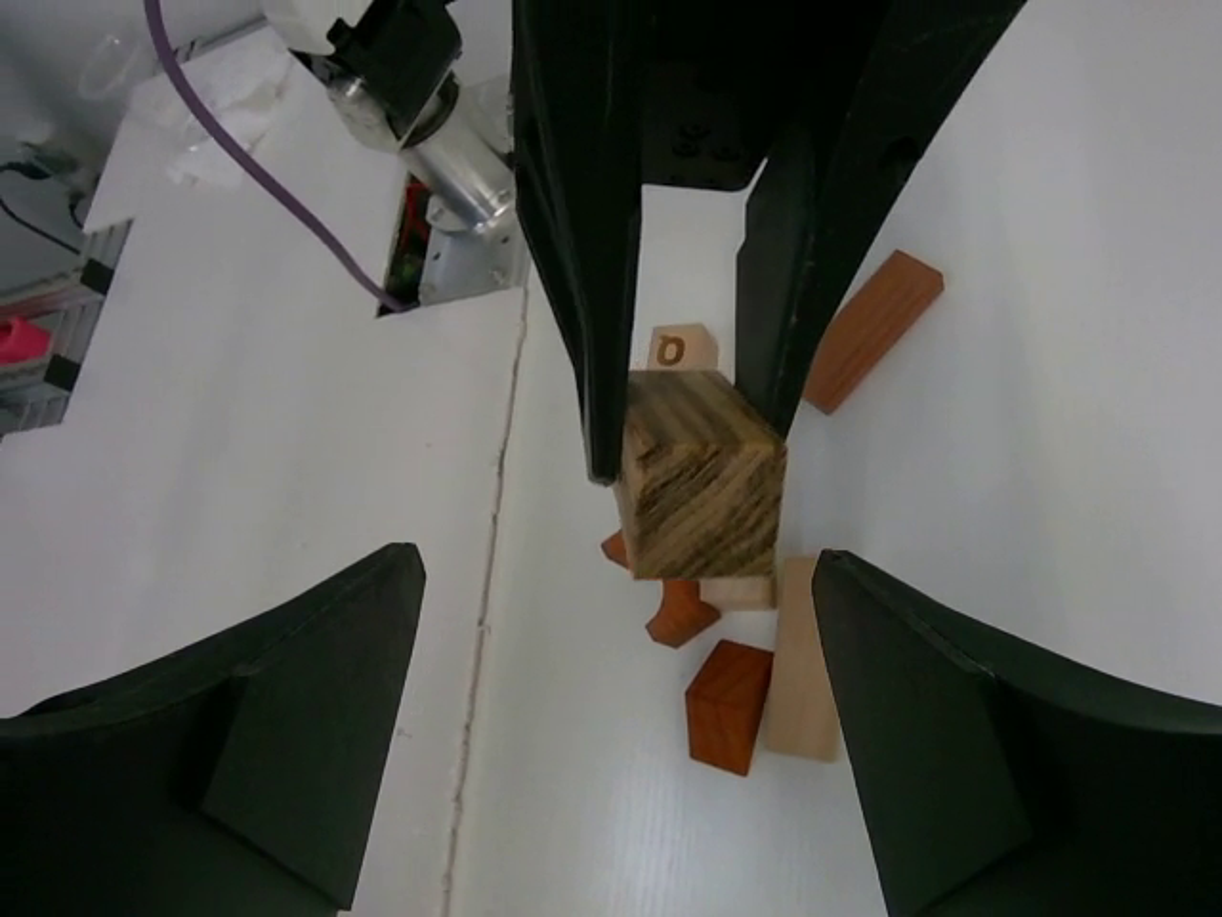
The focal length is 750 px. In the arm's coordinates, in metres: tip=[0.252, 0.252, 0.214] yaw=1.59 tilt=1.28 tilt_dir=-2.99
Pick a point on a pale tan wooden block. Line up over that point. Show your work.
Pale tan wooden block: pixel (804, 721)
Where the gripper would land: (622, 583)
Gap right in the image ≈ -0.004 m
Gap up in the image ≈ -0.013 m
Image right, in the arm's axes = (cos(yaw), sin(yaw)) = (cos(1.59), sin(1.59)) = (-0.019, 1.000)
Image up, in the arm's axes = (-sin(yaw), cos(yaw)) = (-1.000, -0.019)
Move = gap right × image right + gap up × image up = -0.004 × (-0.019, 1.000) + (-0.013) × (-1.000, -0.019) = (0.013, -0.004) m
New position = tip + move = (0.252, 0.252) + (0.013, -0.004) = (0.265, 0.248) m
Distance to move = √(0.013² + (-0.004)²) = 0.014 m
Lined up already (within 0.02 m)? 0.014 < 0.02, so yes
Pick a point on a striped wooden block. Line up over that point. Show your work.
Striped wooden block: pixel (701, 482)
Where the gripper would land: (622, 583)
Gap right in the image ≈ 0.020 m
Gap up in the image ≈ 0.017 m
Image right, in the arm's axes = (cos(yaw), sin(yaw)) = (cos(1.59), sin(1.59)) = (-0.019, 1.000)
Image up, in the arm's axes = (-sin(yaw), cos(yaw)) = (-1.000, -0.019)
Move = gap right × image right + gap up × image up = 0.020 × (-0.019, 1.000) + 0.017 × (-1.000, -0.019) = (-0.017, 0.020) m
New position = tip + move = (0.252, 0.252) + (-0.017, 0.020) = (0.235, 0.272) m
Distance to move = √((-0.017)² + 0.020²) = 0.026 m
Lined up already (within 0.02 m)? 0.026 ≥ 0.02, so no
